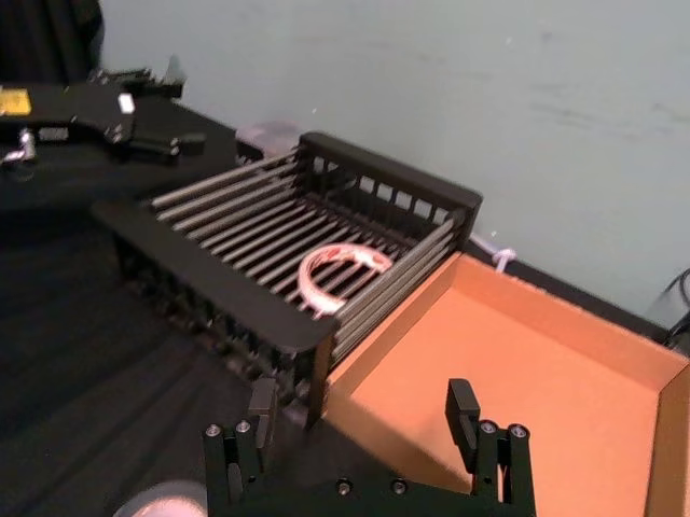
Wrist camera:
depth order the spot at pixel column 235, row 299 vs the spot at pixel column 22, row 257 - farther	spot at pixel column 22, row 257
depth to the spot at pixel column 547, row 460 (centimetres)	27.7
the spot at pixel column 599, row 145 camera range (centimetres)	38.9
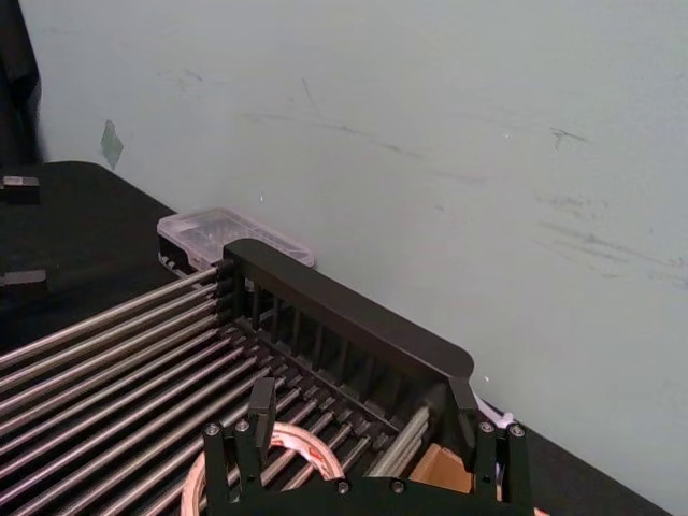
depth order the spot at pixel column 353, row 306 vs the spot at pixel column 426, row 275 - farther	spot at pixel column 426, row 275
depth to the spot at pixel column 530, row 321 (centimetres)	32.0
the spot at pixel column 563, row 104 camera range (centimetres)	26.1
